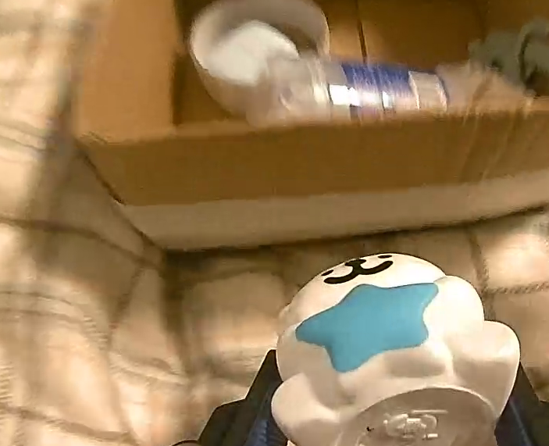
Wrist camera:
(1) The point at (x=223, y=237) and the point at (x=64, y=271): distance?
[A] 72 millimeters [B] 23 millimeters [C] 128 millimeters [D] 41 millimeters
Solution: A
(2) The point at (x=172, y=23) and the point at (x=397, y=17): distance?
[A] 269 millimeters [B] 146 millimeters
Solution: B
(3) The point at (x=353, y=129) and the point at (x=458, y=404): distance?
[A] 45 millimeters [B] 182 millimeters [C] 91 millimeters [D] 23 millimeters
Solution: C
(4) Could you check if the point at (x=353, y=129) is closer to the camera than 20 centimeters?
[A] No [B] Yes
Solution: B
